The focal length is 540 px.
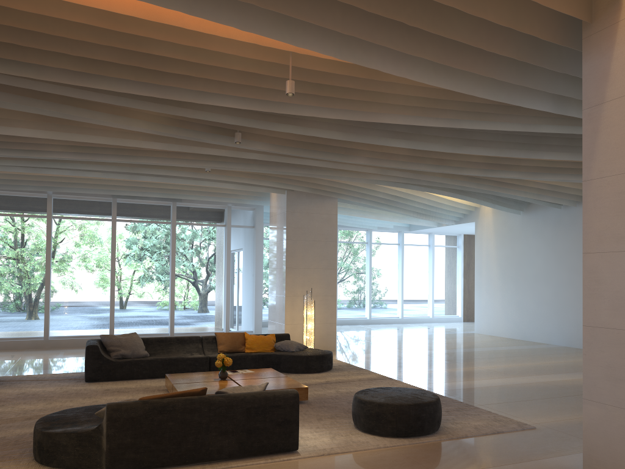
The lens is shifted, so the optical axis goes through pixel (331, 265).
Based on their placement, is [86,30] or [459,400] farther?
[459,400]

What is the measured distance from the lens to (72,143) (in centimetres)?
840

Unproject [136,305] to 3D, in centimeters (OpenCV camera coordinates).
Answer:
(-476, 96, 1323)

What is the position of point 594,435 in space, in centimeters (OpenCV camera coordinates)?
(221, 143, 454)

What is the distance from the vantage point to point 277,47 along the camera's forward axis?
5.39 meters

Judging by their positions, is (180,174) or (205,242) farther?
(205,242)

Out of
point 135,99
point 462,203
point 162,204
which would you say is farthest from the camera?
point 462,203

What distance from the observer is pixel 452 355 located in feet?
39.0

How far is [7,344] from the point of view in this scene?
11931 millimetres

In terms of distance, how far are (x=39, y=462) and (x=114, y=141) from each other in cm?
466

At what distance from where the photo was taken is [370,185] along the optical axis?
1263 cm

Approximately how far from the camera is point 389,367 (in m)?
10.1

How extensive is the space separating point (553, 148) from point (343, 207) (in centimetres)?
788

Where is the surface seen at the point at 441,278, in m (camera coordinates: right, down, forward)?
(4.37, 0.52, 21.46)

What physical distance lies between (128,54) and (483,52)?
340 cm

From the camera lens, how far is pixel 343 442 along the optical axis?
5.36 metres

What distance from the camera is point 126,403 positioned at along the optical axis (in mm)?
4466

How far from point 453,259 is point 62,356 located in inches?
592

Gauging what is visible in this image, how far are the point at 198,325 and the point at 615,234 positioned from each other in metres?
11.2

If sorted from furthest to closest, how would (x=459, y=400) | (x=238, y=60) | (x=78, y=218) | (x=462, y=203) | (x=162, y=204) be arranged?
(x=462, y=203), (x=162, y=204), (x=78, y=218), (x=459, y=400), (x=238, y=60)

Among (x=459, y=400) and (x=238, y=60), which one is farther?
(x=459, y=400)

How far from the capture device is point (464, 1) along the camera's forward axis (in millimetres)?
4270

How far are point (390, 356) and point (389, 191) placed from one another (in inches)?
162
